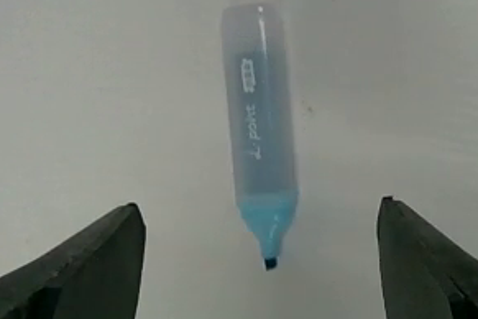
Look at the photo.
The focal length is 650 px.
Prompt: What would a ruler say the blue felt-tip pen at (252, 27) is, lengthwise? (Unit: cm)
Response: 10.5

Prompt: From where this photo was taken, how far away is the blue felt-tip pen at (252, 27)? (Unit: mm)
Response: 257

